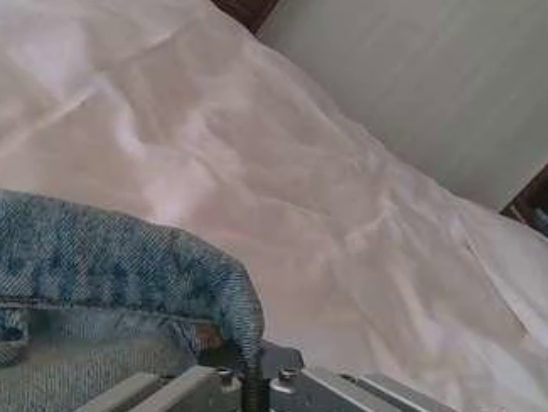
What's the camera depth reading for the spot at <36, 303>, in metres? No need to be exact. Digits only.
0.25
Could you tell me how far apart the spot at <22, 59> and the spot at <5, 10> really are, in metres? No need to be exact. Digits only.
0.08
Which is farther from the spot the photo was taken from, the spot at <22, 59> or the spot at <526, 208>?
spot at <526, 208>
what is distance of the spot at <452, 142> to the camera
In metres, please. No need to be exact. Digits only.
3.42
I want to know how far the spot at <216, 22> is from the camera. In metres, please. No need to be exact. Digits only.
1.16
